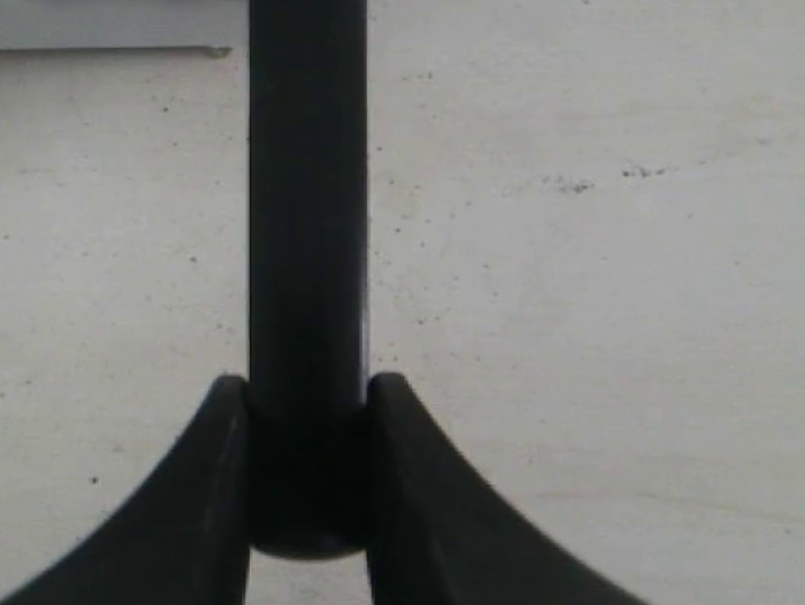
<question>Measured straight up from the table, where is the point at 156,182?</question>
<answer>It's 0.0 centimeters up.</answer>
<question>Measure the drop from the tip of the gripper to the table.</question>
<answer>The drop is 5.2 centimeters.</answer>
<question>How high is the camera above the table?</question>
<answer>The camera is at 17.5 centimeters.</answer>
